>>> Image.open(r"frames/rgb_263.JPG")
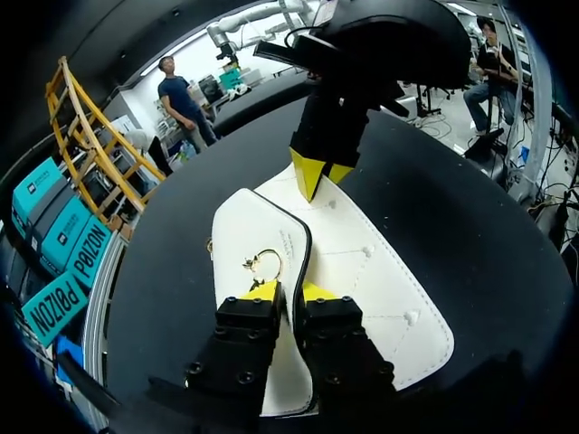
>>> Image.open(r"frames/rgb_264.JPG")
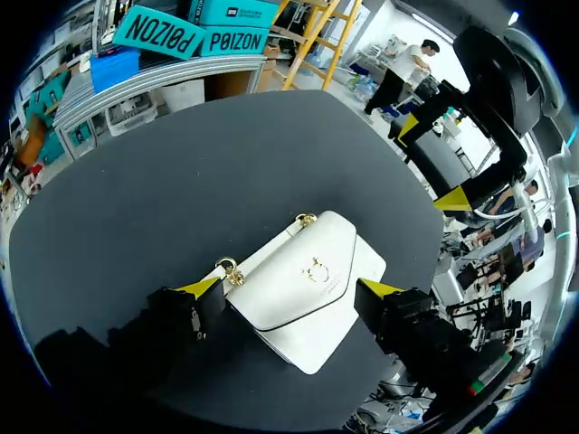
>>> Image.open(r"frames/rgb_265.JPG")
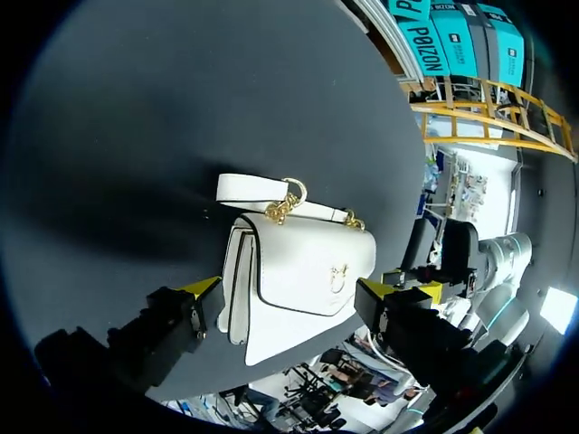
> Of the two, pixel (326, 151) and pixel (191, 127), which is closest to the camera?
Pixel (191, 127)
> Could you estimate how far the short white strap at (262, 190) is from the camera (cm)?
About 13.8 centimetres
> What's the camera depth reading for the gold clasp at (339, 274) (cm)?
About 20.2 centimetres
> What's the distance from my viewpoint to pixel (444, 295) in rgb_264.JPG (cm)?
About 123.1 centimetres
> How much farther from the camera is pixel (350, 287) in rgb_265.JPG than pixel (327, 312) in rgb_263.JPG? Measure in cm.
14.6 centimetres
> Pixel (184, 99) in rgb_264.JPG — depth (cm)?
About 87.4 centimetres
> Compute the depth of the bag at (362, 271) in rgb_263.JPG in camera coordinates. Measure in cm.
About 11.2 centimetres
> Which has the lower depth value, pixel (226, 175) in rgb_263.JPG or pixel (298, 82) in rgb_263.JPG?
Pixel (226, 175) in rgb_263.JPG
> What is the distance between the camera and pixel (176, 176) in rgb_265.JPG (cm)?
About 12.7 centimetres
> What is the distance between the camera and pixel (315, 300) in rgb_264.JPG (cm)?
About 21.1 centimetres
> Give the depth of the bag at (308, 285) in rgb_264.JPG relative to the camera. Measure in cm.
About 21.9 centimetres
